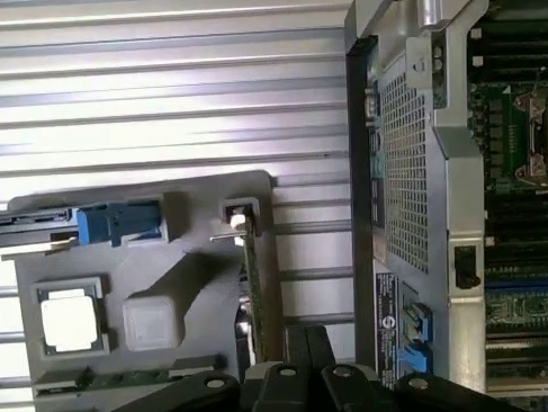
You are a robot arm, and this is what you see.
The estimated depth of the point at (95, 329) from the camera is 0.352 meters.
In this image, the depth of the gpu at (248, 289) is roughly 0.288 meters.
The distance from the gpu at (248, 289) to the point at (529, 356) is 0.241 meters.
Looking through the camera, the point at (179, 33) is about 0.360 meters away.
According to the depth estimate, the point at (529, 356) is 0.354 meters from the camera.
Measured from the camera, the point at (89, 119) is 0.365 meters away.
